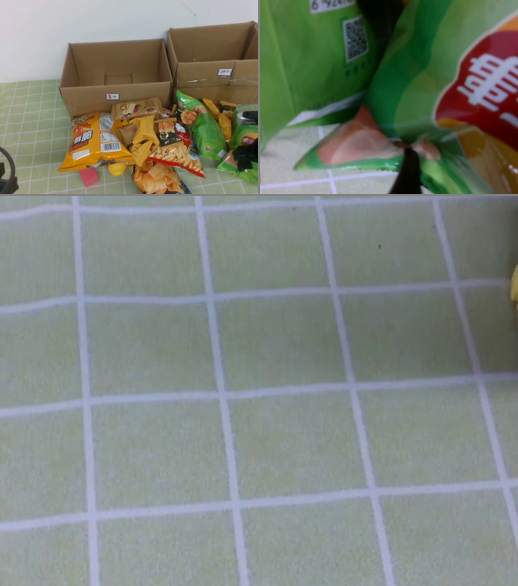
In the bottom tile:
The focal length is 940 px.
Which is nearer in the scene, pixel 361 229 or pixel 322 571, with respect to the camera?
pixel 322 571

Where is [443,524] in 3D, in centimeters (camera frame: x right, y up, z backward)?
(6.4, -4.6, -33.7)

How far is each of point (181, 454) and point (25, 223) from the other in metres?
0.112

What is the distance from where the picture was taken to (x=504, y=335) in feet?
1.213

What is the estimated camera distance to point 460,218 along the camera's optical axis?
0.389m

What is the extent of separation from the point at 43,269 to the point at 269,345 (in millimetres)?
91

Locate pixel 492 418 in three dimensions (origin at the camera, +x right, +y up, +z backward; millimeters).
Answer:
(86, -10, -355)

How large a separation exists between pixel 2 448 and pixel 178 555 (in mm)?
71

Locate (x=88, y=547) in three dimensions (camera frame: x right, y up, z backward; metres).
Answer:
(-0.057, -0.052, -0.319)

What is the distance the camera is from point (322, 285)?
0.370 meters

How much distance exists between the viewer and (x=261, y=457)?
1.108 feet

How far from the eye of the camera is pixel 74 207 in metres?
0.370

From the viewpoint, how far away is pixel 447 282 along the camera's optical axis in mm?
377

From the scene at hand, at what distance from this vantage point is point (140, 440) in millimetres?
335

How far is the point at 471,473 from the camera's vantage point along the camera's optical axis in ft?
1.133

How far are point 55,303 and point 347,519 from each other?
133mm

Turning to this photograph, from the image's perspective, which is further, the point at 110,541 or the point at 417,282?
the point at 417,282

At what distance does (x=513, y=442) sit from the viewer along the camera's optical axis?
0.353 meters

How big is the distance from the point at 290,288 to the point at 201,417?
6.5 cm

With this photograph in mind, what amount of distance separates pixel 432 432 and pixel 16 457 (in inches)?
5.87
